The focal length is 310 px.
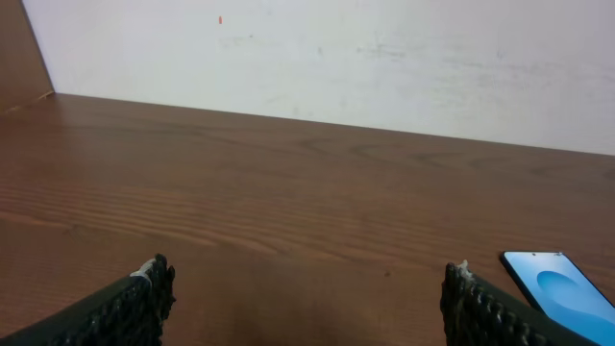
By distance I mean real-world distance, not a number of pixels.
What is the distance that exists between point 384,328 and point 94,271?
26.5 cm

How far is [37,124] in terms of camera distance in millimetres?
513

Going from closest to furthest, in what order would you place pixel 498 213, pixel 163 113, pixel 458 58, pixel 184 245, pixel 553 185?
pixel 184 245, pixel 498 213, pixel 553 185, pixel 458 58, pixel 163 113

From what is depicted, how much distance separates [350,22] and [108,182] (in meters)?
0.437

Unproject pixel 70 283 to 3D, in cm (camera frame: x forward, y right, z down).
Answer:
(27.2, -21.1, 9.7)

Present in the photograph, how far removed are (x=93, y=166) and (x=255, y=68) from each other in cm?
30.5

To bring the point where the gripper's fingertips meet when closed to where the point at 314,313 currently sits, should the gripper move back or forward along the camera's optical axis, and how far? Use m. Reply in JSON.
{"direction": "forward", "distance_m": 0.173}

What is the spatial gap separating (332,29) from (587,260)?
474 mm

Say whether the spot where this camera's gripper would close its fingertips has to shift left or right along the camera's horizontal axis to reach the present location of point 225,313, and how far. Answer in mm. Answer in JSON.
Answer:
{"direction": "left", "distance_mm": 70}

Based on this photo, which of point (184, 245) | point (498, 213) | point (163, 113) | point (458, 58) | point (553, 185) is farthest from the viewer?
point (163, 113)

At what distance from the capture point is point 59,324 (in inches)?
2.40

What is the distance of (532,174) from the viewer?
0.513 metres

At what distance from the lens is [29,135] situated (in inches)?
18.80

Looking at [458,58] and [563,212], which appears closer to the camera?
[563,212]

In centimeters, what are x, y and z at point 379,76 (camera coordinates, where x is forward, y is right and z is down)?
(56.1, 12.4, -17.5)

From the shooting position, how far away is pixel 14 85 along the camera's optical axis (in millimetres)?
549

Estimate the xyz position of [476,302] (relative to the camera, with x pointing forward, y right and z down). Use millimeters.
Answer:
(84, 45, 35)

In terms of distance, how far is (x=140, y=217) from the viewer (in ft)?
1.147

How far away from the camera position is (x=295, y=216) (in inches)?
14.71

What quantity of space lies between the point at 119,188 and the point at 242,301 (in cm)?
23.5

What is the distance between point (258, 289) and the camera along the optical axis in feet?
0.930

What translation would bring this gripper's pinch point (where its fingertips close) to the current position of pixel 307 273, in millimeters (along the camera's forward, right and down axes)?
(209, -2, 64)

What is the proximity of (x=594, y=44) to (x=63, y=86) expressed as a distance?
3.178ft

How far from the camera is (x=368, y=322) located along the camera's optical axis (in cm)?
26.5

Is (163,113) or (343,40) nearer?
(343,40)

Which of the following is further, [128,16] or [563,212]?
[128,16]

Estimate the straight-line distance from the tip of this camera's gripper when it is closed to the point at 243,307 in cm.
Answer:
19.9
